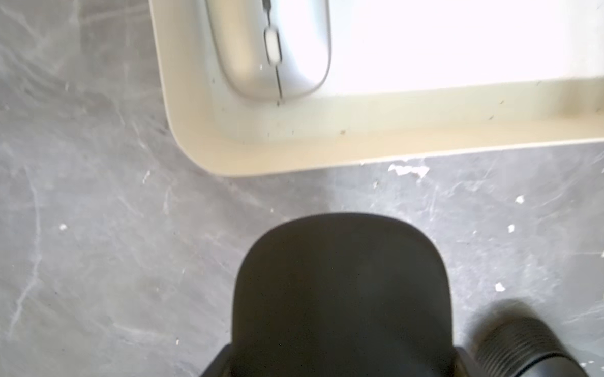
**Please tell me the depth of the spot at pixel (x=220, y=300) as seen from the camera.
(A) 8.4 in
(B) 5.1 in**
A

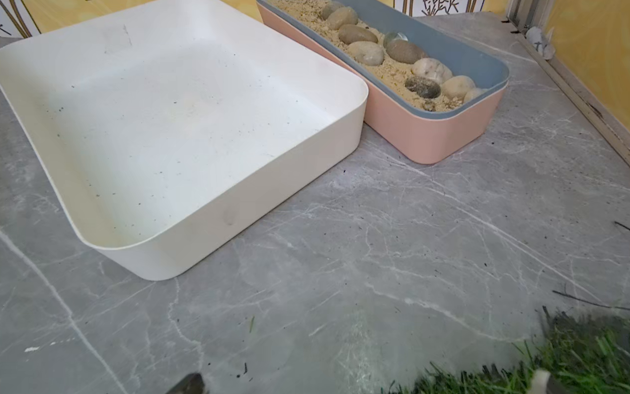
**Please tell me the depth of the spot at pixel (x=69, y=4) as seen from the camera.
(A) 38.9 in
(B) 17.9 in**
B

